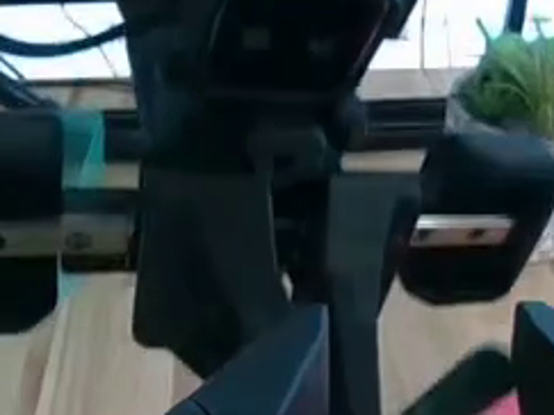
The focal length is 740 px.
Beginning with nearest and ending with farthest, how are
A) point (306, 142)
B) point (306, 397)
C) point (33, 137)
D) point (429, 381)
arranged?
point (306, 397) → point (33, 137) → point (306, 142) → point (429, 381)

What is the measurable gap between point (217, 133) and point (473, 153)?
0.252ft

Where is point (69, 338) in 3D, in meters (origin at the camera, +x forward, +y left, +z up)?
(0.566, 0.150, -0.097)

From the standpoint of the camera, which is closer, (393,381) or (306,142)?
(306,142)

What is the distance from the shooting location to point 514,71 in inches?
22.42

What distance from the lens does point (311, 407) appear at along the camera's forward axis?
0.086 metres

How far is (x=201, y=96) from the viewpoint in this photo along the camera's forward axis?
0.209m

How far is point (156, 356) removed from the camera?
54.9cm

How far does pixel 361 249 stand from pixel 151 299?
0.183 ft

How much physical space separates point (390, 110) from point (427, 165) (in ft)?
1.933

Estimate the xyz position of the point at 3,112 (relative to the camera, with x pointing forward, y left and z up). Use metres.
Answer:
(0.186, 0.065, 0.023)

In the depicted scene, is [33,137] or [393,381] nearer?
[33,137]

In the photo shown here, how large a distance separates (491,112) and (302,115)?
15.57 inches

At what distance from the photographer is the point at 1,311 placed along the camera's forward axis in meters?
0.203

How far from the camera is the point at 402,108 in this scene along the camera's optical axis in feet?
2.660

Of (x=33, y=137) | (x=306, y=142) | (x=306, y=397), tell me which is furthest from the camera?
(x=306, y=142)

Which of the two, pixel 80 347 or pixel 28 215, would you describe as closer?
pixel 28 215

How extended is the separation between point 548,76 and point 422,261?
0.368 meters

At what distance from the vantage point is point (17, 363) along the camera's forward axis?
21.53 inches

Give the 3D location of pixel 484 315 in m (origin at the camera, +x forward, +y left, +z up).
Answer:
(0.573, -0.166, -0.086)

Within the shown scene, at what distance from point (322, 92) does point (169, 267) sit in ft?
0.218

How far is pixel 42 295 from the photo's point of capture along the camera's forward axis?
0.207 metres

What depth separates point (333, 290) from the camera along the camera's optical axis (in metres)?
0.184
